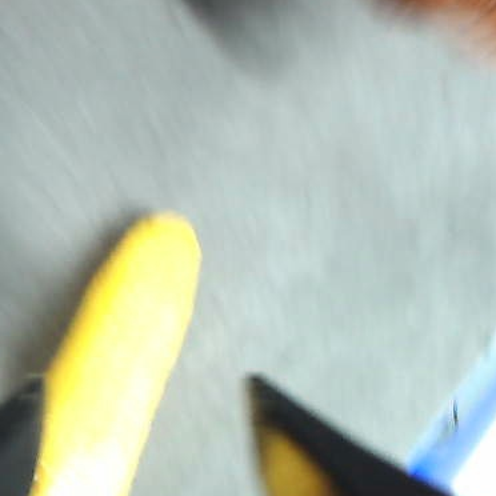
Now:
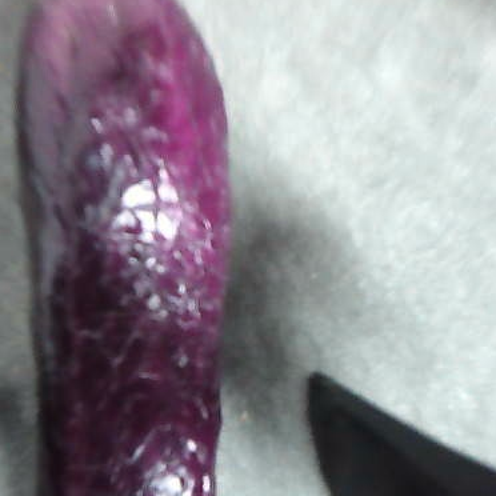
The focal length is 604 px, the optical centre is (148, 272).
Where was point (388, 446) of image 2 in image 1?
on the gripper
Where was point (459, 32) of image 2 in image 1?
out of view
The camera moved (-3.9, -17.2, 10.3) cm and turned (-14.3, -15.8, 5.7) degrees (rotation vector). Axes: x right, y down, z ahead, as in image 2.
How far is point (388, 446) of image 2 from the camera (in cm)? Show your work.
Match in image 1: it moves with the camera, so can't triangulate
Estimated depth ~ 9.7 cm
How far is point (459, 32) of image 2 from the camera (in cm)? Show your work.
Match in image 1: out of view, so can't triangulate
Estimated depth ~ 14.5 cm
